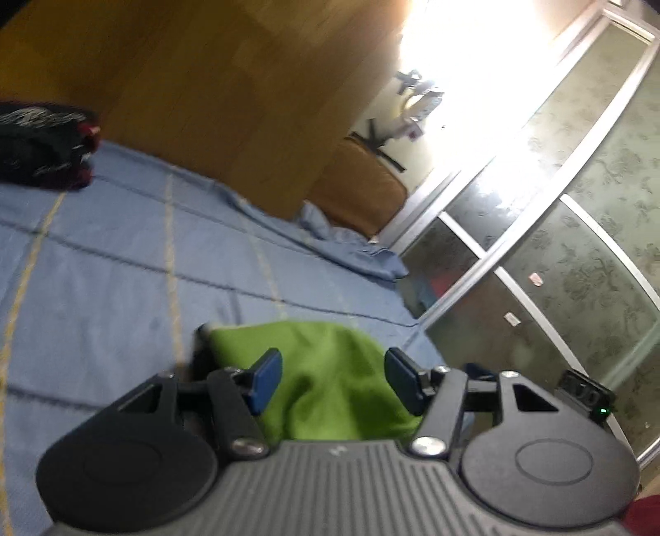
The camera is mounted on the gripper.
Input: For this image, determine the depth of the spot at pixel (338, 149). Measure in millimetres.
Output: 607 mm.
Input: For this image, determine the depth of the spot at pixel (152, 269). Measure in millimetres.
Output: 264 mm.
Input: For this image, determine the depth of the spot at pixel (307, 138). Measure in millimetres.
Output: 557 mm.
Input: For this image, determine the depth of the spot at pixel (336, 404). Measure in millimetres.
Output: 236 mm.
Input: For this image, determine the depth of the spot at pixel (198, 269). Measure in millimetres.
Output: 316 mm.
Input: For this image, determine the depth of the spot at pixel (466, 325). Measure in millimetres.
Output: 738 mm.
